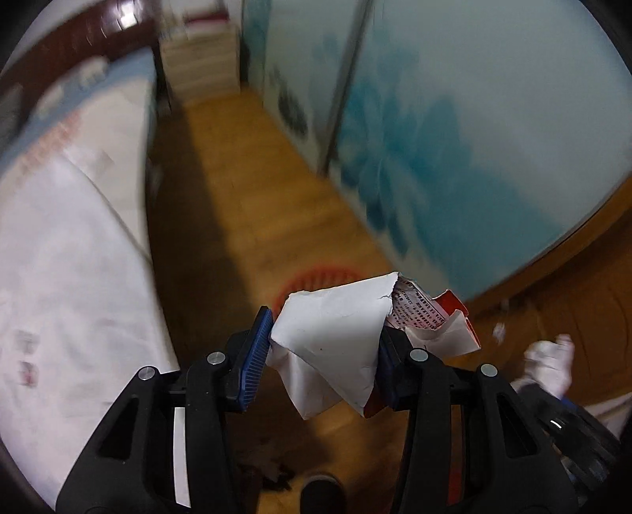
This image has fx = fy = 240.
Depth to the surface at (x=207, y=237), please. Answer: 30 inches
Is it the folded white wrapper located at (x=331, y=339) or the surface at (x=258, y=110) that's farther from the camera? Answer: the surface at (x=258, y=110)
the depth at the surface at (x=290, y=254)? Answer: 30 inches
